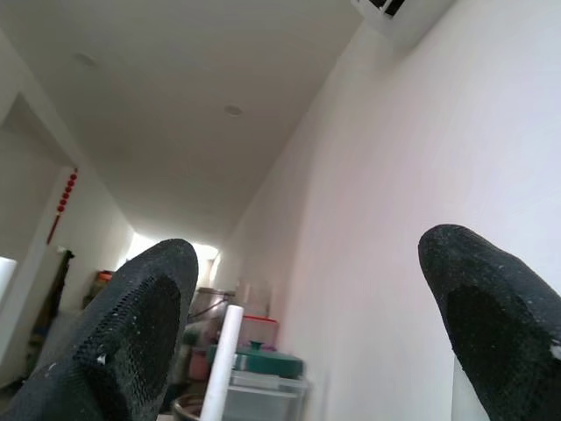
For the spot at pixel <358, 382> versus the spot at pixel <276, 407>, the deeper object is the spot at pixel <276, 407>.
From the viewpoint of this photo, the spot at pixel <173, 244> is 90 millimeters away.
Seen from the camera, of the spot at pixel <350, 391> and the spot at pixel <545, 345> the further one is the spot at pixel <350, 391>.
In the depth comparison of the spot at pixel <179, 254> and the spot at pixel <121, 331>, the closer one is the spot at pixel <121, 331>.
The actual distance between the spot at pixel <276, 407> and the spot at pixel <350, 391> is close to 269 millimeters.
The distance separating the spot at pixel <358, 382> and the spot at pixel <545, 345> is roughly 876 millimeters.
